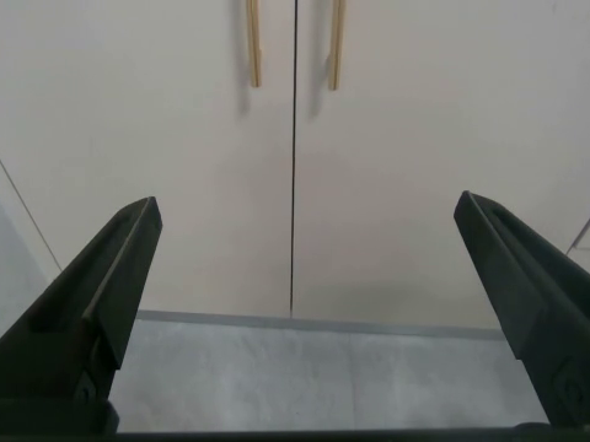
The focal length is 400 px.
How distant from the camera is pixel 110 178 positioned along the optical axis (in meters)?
0.51

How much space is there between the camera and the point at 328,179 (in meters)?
0.50

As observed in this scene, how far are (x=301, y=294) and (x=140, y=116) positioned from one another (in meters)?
0.37

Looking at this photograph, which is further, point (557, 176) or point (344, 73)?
point (557, 176)

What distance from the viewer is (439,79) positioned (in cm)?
41.6

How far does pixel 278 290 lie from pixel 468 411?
1.326 ft

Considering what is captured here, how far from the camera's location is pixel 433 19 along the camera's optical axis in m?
0.38

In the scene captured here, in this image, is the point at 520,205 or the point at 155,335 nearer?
the point at 520,205

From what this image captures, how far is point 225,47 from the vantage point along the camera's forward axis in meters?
0.40

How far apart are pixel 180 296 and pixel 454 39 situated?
53.8cm

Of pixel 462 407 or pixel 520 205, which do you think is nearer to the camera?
pixel 520 205

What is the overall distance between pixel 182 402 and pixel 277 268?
0.32 m

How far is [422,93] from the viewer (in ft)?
1.40

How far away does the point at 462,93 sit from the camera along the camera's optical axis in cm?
42.5

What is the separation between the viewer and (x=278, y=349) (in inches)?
30.77

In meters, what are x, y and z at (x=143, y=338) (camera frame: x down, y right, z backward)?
(0.234, -0.305, -0.785)

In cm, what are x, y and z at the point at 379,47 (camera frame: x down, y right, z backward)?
(-16.9, 8.1, -39.4)

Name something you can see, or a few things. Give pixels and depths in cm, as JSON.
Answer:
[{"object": "cupboard doors", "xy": [134, 147], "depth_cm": 47.8}, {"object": "door handles", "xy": [252, 43], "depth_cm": 38.4}]
